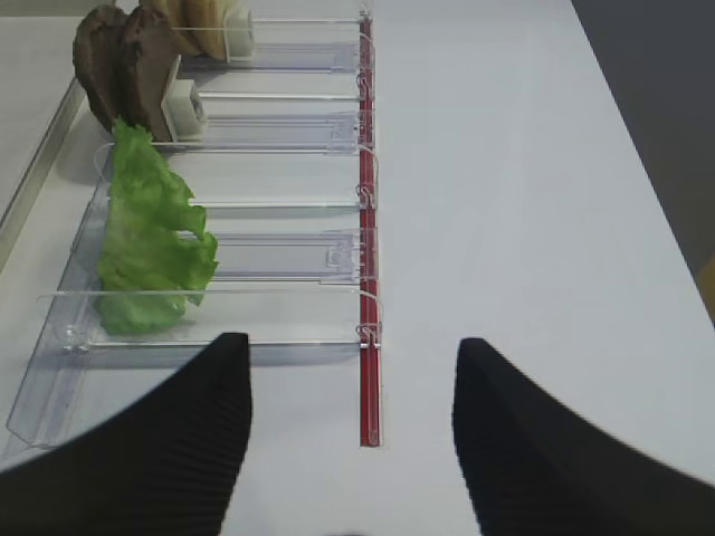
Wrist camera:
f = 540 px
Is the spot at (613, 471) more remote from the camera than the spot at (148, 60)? no
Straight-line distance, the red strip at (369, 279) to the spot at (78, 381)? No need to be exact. 175 mm
